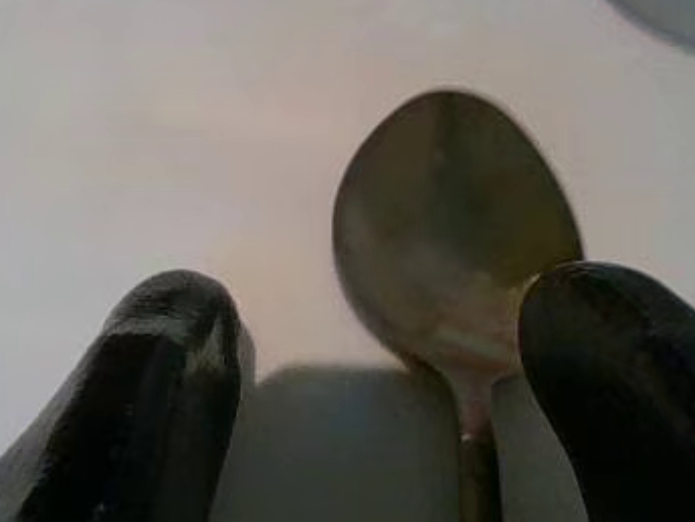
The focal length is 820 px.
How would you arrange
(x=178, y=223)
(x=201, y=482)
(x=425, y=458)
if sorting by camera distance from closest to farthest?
(x=201, y=482) < (x=425, y=458) < (x=178, y=223)

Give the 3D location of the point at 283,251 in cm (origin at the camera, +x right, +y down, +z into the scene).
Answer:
(-1.1, -0.2, 13.6)

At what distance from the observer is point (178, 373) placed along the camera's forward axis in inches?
3.08

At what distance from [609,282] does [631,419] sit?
0.021 meters

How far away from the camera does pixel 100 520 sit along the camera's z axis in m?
0.061

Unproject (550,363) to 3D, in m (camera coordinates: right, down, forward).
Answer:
(0.026, 0.013, 0.104)

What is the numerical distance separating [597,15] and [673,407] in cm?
18.6

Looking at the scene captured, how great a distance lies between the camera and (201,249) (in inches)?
5.28

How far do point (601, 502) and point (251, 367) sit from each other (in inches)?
2.03

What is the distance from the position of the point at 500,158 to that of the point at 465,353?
46mm

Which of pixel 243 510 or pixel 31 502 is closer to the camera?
pixel 31 502

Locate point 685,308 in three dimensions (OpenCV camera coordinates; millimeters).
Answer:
(36, 5, 87)

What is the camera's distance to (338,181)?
14.9 cm

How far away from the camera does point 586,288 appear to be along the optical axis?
0.095m

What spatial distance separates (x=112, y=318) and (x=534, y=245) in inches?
3.08

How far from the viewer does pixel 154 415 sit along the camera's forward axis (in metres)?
0.071

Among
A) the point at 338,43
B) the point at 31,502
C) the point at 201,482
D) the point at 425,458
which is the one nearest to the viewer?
the point at 31,502

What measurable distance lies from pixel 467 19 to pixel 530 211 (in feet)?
0.294

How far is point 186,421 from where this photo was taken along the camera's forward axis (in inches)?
3.06

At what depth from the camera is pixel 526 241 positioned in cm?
14.3

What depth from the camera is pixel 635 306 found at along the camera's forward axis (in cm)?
8.6

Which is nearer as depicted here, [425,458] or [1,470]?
[1,470]

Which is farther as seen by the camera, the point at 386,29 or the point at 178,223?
the point at 386,29
